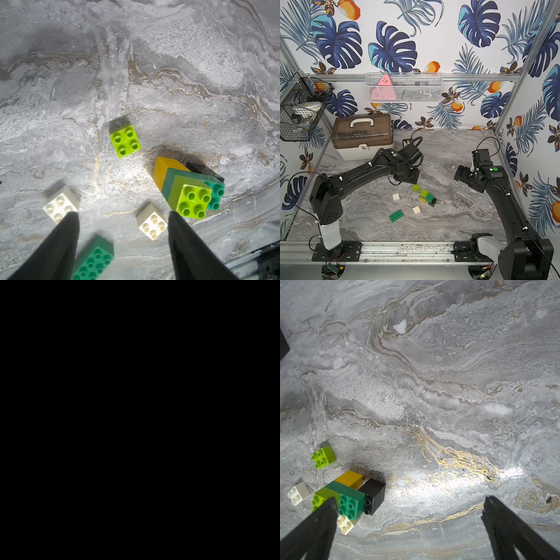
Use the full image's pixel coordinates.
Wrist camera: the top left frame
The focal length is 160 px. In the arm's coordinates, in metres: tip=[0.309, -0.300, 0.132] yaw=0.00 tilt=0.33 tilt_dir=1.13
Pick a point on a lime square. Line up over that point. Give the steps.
Lime square: at (125, 140)
Spot straight below the gripper: (111, 158)
Gap right in the picture ≈ 0.016 m
Gap up in the picture ≈ 0.026 m
Picture right, in the arm's axes = (cos(yaw), sin(yaw)) = (cos(0.00), sin(0.00)) = (1.000, 0.000)
Picture up, in the arm's axes = (-sin(yaw), cos(yaw)) = (0.000, 1.000)
Move = gap right × picture right + gap up × picture up = 0.016 × (1.000, 0.000) + 0.026 × (0.000, 1.000) = (0.016, 0.026) m
Target = tip + move = (0.309, -0.300) + (0.016, 0.026) = (0.325, -0.274) m
Distance to move = √(0.016² + 0.026²) = 0.031 m
Lined up before moving (within 0.02 m)? 0.031 ≥ 0.02, so no
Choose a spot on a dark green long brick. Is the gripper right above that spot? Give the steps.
Dark green long brick: at (94, 259)
Spot straight below the gripper: (111, 158)
Gap right in the picture ≈ -0.027 m
Gap up in the picture ≈ -0.132 m
Picture right, in the arm's axes = (cos(yaw), sin(yaw)) = (cos(0.00), sin(0.00)) = (1.000, 0.000)
Picture up, in the arm's axes = (-sin(yaw), cos(yaw)) = (0.000, 1.000)
Move = gap right × picture right + gap up × picture up = -0.027 × (1.000, 0.000) + (-0.132) × (0.000, 1.000) = (-0.027, -0.132) m
Target = tip + move = (0.309, -0.300) + (-0.027, -0.132) = (0.282, -0.432) m
Distance to move = √((-0.027)² + (-0.132)²) = 0.135 m
Lined up (within 0.02 m)? 0.135 ≥ 0.02, so no
